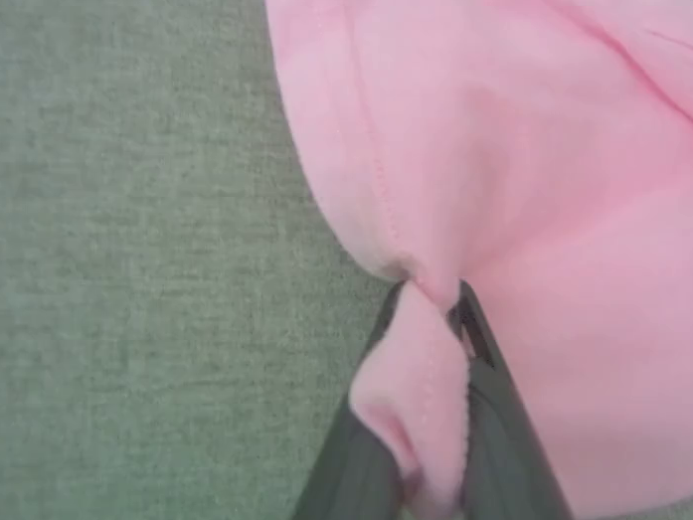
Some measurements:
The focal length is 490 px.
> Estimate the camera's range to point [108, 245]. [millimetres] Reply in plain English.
Point [108, 245] is at a depth of 118mm.
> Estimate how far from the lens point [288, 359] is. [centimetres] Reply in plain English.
The depth of point [288, 359] is 11.8cm.
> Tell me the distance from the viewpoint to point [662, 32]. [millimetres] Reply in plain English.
The depth of point [662, 32] is 132mm.
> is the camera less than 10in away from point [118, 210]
Yep.
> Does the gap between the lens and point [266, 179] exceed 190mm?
Nope.
